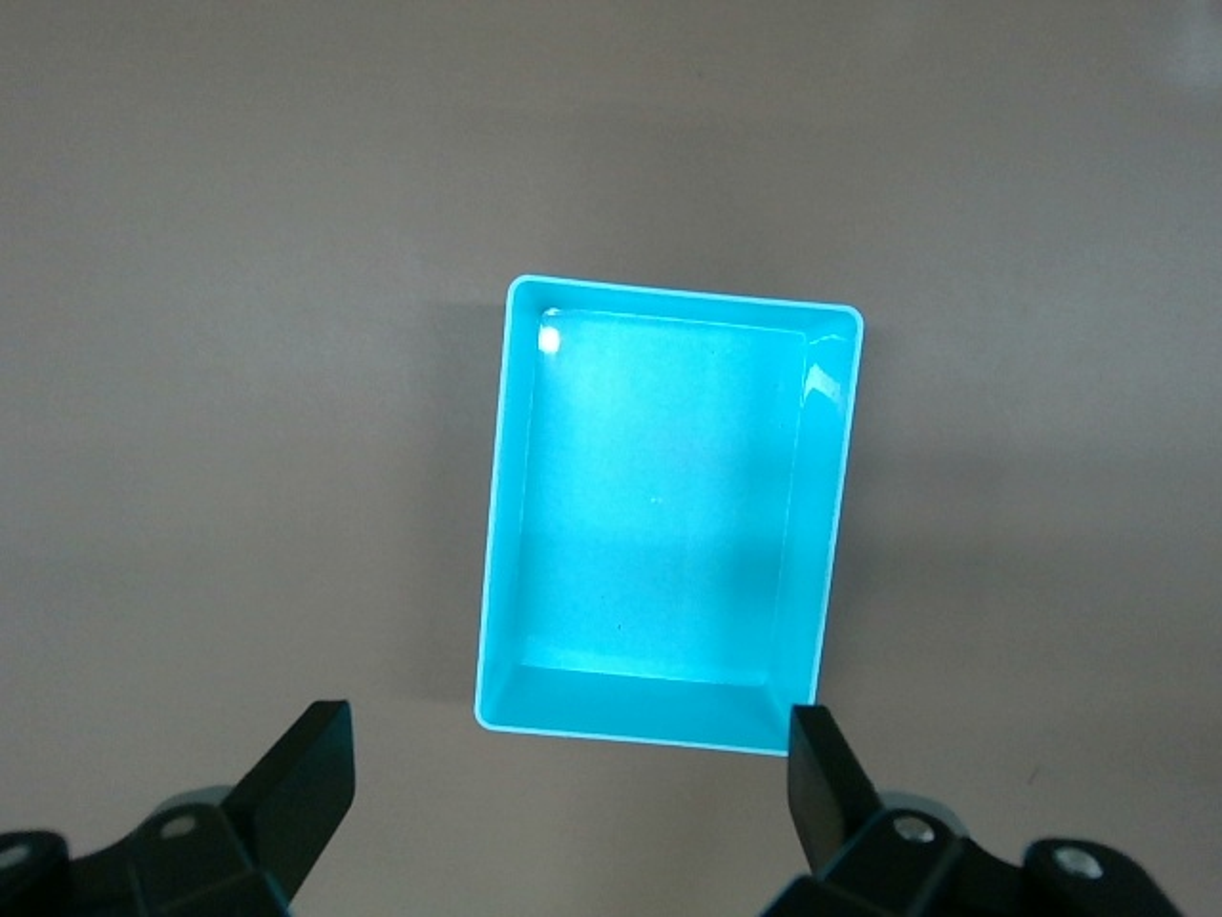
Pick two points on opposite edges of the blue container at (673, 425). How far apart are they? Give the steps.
Physical size ~ 24.5 cm
Edge pixels: (492, 500), (834, 533)
Apparent size = sqrt((834 - 492)**2 + (533 - 500)**2) = 344 px
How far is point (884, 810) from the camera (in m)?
0.12
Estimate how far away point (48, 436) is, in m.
0.60
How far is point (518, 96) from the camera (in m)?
0.57
